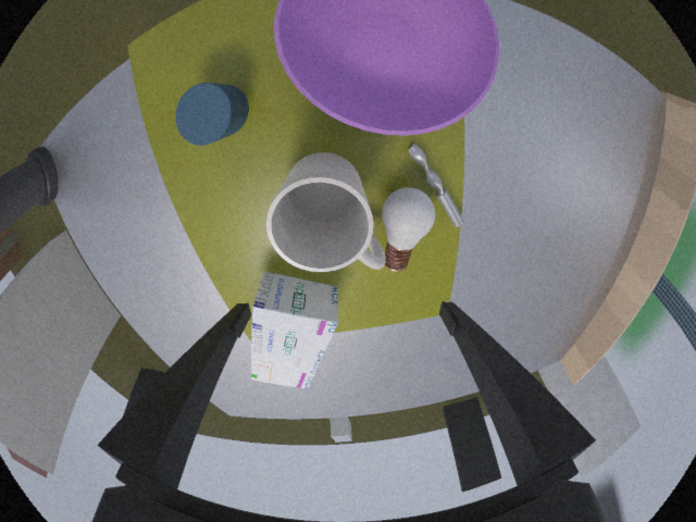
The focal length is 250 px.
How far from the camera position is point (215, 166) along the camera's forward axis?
0.196 m

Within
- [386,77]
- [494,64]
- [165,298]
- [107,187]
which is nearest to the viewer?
[494,64]

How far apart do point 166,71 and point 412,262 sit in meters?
0.324

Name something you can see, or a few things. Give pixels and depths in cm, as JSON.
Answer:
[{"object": "cylinder", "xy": [211, 112], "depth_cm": 13.3}, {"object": "bowl", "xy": [389, 59], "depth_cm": 14.8}, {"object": "mug", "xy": [323, 216], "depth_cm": 23.1}, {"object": "box", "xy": [290, 328], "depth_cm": 24.6}, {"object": "bulb", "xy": [406, 224], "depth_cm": 19.3}]

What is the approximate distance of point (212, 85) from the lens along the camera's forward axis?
12.2cm

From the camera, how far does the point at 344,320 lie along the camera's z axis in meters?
0.325

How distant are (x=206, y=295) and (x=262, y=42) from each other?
0.964ft

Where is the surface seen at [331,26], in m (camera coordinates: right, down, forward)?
(-0.013, -0.178, 0.128)

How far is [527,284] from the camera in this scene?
31.4cm

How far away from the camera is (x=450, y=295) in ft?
1.019

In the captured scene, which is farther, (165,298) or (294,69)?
(165,298)

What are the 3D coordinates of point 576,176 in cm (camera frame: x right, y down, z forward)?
(29.6, -10.9, 20.9)

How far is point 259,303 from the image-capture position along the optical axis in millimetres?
229

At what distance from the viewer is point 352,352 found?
0.376 meters

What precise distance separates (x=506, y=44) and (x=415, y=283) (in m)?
0.287

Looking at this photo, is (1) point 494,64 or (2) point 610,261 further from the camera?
(2) point 610,261

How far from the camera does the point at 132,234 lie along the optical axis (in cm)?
22.6

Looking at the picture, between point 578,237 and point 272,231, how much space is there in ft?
1.386
